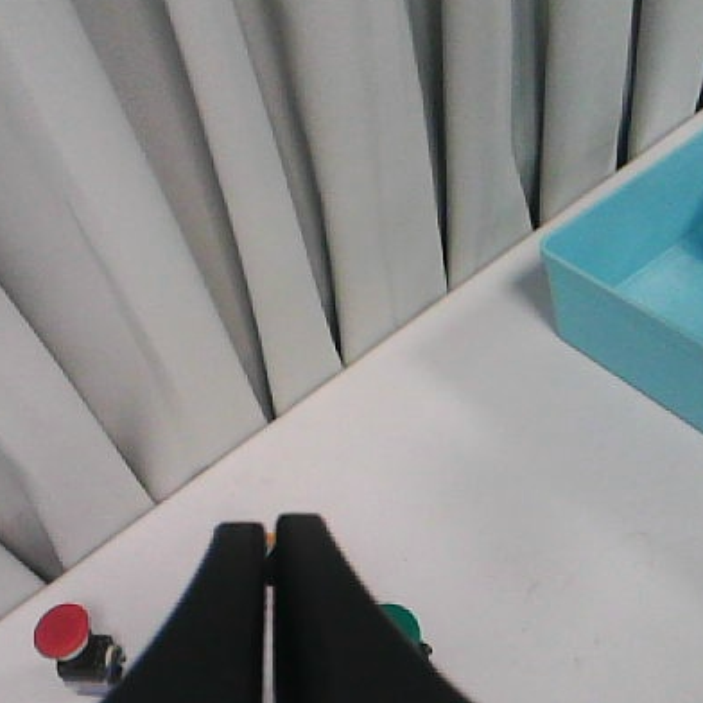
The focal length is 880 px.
> Is the red cap at column 63, row 630's width under 0.019 m?
A. Yes
B. No
B. No
> I'd like the distance from the camera to the blue box at column 669, row 273.
A. 0.748 m
B. 0.519 m
A. 0.748 m
